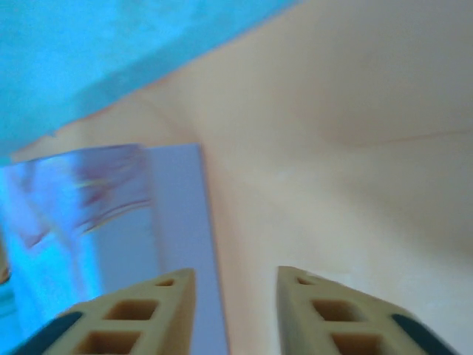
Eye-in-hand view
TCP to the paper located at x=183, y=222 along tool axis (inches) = 2
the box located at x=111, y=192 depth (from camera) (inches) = 5
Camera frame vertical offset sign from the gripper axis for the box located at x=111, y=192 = up
